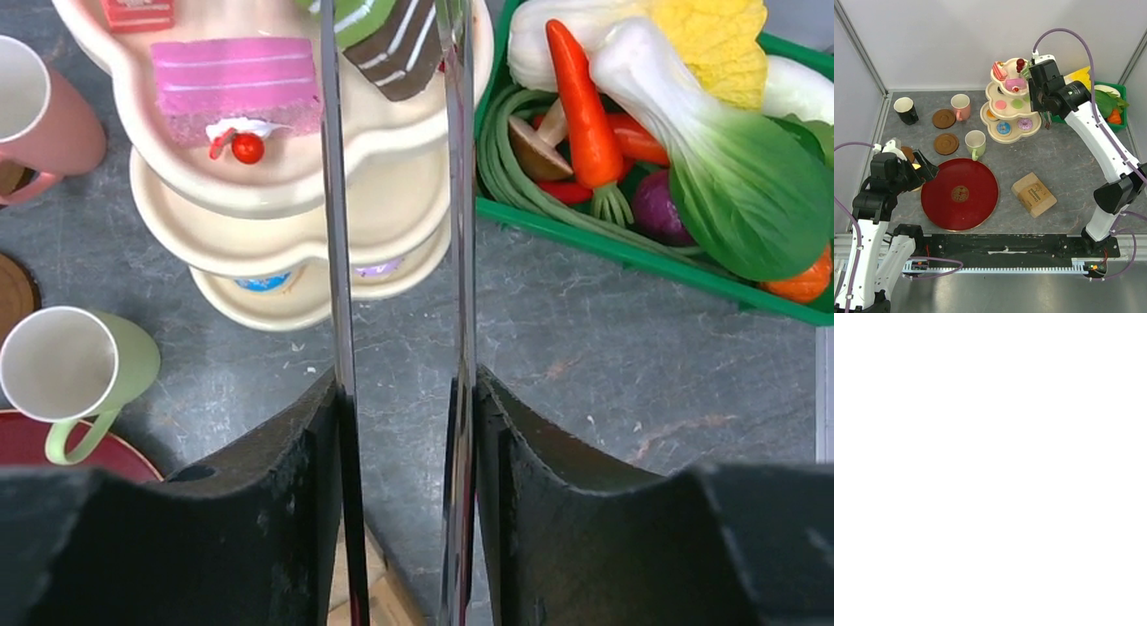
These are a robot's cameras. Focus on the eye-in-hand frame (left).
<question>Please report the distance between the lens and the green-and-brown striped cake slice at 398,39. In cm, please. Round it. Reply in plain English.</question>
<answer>Approximately 21 cm.</answer>
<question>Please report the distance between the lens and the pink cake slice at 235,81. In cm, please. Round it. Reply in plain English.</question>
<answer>Approximately 21 cm.</answer>
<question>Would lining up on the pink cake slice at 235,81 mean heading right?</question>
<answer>no</answer>
